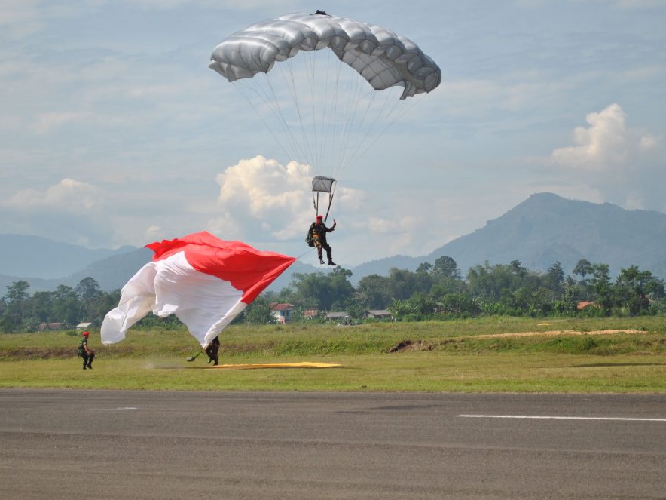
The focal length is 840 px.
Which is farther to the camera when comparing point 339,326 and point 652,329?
point 339,326

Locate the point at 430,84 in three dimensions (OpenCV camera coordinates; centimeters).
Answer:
(344, -585, 2972)

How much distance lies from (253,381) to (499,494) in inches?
637

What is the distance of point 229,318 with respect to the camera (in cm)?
3079

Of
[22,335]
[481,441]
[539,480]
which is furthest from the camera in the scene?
[22,335]

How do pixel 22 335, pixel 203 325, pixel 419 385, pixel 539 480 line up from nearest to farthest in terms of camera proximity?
pixel 539 480 → pixel 419 385 → pixel 203 325 → pixel 22 335

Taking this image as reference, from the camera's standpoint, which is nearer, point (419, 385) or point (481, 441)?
point (481, 441)

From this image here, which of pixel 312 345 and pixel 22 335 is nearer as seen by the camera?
pixel 312 345

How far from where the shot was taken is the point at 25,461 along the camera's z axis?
11170 mm

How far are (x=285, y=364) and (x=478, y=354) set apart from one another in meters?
11.7

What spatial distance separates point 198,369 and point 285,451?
794 inches

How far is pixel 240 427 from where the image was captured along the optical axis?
1331 cm

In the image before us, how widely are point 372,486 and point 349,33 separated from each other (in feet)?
64.9

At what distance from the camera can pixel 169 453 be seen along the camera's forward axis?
445 inches

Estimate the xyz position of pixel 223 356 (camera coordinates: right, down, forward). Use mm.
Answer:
(-6054, 5865, 46592)

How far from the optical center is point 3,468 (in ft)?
35.4

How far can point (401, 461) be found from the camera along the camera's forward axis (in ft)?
33.2

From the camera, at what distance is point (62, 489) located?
9.52 metres

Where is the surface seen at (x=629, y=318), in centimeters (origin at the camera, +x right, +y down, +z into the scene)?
(2481, 574, 7059)

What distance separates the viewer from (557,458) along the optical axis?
9872 mm

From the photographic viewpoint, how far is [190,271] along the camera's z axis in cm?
3168

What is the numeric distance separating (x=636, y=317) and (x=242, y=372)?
5978 cm

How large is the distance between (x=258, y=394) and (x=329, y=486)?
33.5ft
